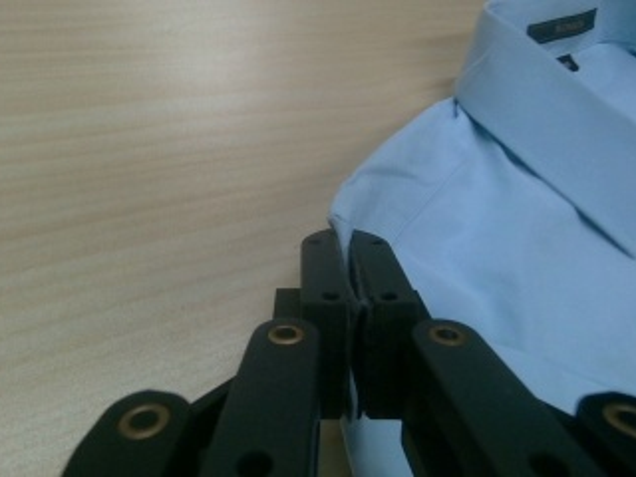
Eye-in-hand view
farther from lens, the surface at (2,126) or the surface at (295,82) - The surface at (295,82)
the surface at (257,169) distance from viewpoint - 6.4 inches
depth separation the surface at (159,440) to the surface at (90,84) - 4.4 inches
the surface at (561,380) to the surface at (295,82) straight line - 6.2 inches
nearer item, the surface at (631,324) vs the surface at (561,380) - The surface at (561,380)
